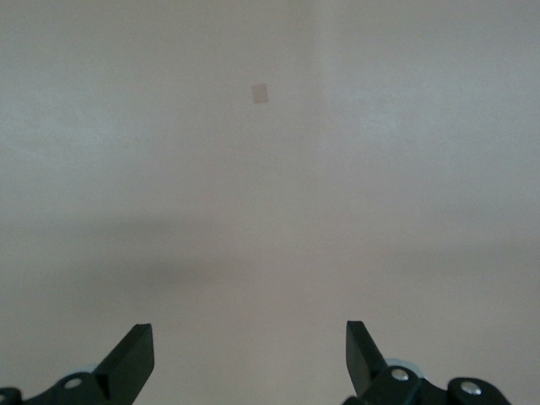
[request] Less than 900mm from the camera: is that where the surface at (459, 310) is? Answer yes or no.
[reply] Yes.
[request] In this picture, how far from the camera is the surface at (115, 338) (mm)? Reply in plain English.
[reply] 580mm or so.
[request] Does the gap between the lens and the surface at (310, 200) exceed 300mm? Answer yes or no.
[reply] Yes.
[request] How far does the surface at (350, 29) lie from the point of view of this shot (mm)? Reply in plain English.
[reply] The camera is 520mm from the surface at (350, 29).
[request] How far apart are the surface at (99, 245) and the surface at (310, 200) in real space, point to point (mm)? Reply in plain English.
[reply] Roughly 371mm.
